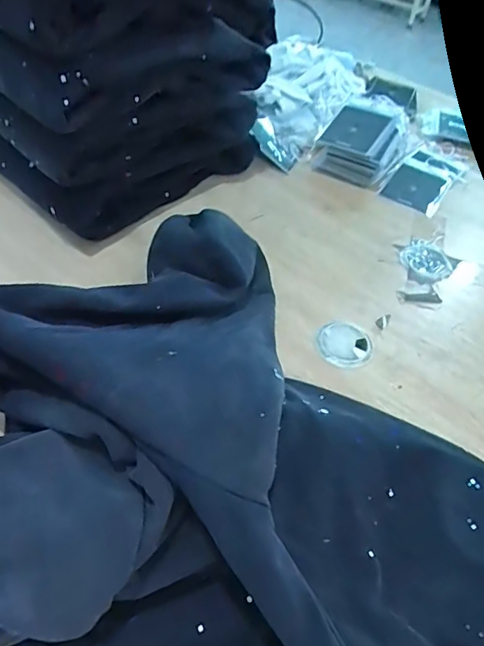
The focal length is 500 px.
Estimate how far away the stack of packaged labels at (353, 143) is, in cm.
77.4
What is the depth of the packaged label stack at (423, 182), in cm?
79.1
